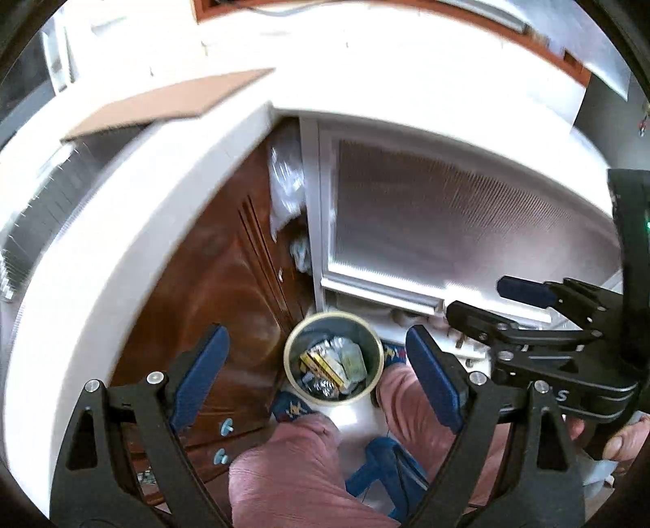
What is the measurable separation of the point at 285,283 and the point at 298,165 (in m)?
0.259

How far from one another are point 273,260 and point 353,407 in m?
0.569

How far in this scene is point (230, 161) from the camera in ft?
0.596

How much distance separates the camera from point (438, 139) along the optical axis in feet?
0.625

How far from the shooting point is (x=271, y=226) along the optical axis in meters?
0.338

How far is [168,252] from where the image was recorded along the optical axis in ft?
0.449

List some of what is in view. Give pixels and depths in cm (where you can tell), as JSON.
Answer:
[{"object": "trash", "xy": [335, 365], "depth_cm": 67.0}, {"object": "wooden cabinet door", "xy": [207, 292], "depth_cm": 23.1}, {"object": "round bin", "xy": [293, 377]}, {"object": "ribbed white panel", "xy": [447, 219], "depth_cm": 29.0}]

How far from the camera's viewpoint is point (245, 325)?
35.3 cm

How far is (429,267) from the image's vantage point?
0.382 meters

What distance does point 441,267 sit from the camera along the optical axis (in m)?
0.373

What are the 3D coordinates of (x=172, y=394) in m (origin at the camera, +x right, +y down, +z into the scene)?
(-0.047, 0.045, 0.061)

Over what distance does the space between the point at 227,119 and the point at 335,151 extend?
0.415ft

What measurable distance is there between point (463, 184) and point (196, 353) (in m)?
0.282

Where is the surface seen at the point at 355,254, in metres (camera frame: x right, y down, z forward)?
(0.060, -0.001, 0.419)

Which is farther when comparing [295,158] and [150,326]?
[295,158]

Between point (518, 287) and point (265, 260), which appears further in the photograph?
point (265, 260)

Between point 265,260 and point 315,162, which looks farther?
point 265,260

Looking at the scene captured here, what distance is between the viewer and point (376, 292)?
0.471 metres
